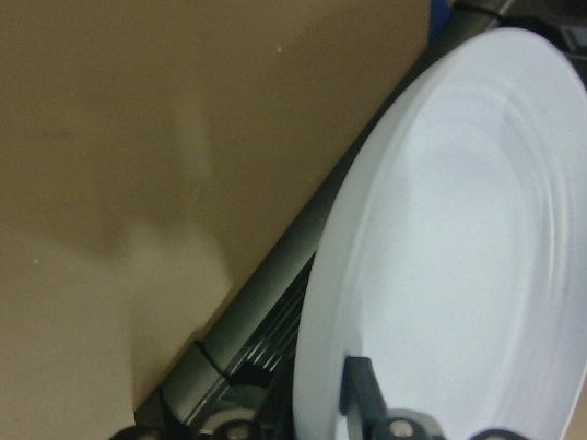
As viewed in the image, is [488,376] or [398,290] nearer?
[398,290]

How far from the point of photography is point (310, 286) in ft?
0.431

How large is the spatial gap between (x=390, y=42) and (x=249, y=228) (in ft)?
0.291

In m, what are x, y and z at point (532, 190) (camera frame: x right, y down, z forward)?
(0.102, -0.013, 0.220)

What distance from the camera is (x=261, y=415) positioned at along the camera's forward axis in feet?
0.408

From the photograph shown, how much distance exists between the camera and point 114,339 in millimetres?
185

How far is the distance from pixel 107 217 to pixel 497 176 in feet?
0.501

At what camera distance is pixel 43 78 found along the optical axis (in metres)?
0.146

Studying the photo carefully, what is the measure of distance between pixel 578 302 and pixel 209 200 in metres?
0.178

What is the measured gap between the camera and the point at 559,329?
9.53 inches

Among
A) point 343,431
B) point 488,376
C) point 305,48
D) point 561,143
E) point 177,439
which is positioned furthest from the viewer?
point 488,376

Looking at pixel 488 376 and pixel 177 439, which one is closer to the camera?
pixel 177 439

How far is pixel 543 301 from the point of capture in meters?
0.242

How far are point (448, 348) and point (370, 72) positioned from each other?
0.124 m

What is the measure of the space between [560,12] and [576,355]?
0.153m

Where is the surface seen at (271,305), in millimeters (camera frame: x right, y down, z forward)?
(-8, 32, 192)

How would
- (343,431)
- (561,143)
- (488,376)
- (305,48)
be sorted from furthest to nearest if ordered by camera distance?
(488,376)
(561,143)
(305,48)
(343,431)

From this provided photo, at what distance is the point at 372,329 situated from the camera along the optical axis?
188 mm

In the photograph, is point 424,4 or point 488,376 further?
point 488,376

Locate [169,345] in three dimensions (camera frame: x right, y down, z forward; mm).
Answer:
(-48, 49, 196)

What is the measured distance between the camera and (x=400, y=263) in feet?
0.628

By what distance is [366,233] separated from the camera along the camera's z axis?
0.413 ft

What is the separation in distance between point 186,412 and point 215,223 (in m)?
0.071
